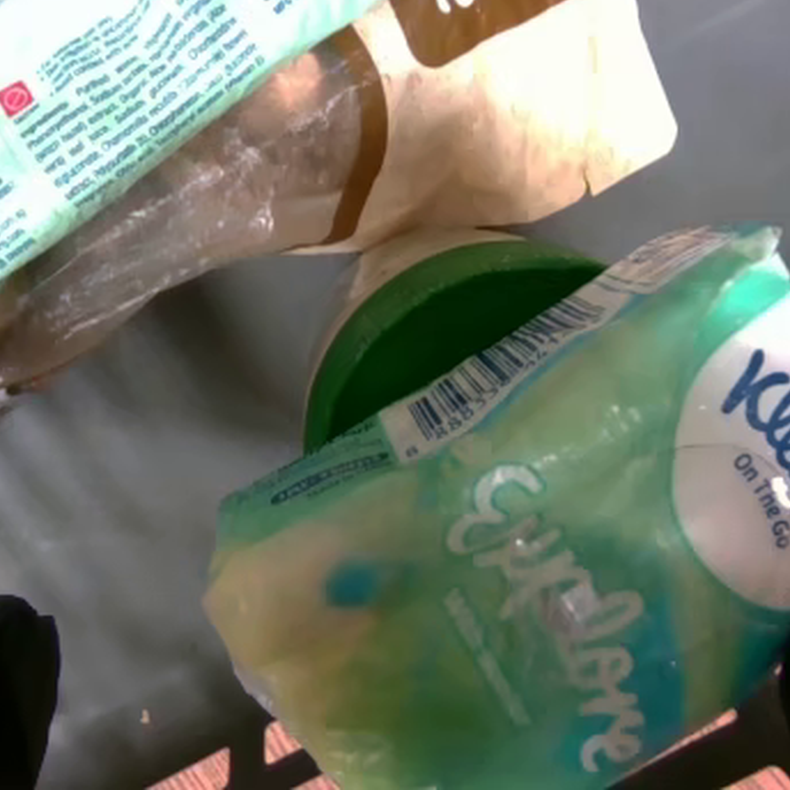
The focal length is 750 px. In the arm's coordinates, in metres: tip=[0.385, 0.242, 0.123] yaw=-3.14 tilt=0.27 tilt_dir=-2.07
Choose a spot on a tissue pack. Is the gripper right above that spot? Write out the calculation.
Tissue pack: pixel (584, 540)
Where the gripper would land: (394, 642)
Offset right in the picture ~ 0.019 m
Offset up in the picture ~ 0.019 m
Picture right, in the arm's axes = (cos(yaw), sin(yaw)) = (cos(-3.14), sin(-3.14)) = (-1.000, -0.002)
Picture up, in the arm's axes = (-sin(yaw), cos(yaw)) = (0.002, -1.000)
Move = offset right * picture right + offset up * picture up = 0.019 * (-1.000, -0.002) + 0.019 * (0.002, -1.000) = (-0.019, -0.019) m
Goal = tip + move = (0.385, 0.242) + (-0.019, -0.019) = (0.366, 0.223) m
Distance to move = sqrt((-0.019)**2 + (-0.019)**2) = 0.027 m
Lined up (within 0.02 m)? 0.027 >= 0.02, so no
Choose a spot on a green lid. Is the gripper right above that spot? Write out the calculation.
Green lid: pixel (400, 334)
Where the gripper would land: (394, 642)
Offset right in the picture ~ 0.002 m
Offset up in the picture ~ 0.037 m
Picture right, in the arm's axes = (cos(yaw), sin(yaw)) = (cos(-3.14), sin(-3.14)) = (-1.000, -0.002)
Picture up, in the arm's axes = (-sin(yaw), cos(yaw)) = (0.002, -1.000)
Move = offset right * picture right + offset up * picture up = 0.002 * (-1.000, -0.002) + 0.037 * (0.002, -1.000) = (-0.002, -0.037) m
Goal = tip + move = (0.385, 0.242) + (-0.002, -0.037) = (0.383, 0.205) m
Distance to move = sqrt((-0.002)**2 + (-0.037)**2) = 0.037 m
Lined up (within 0.02 m)? 0.037 >= 0.02, so no
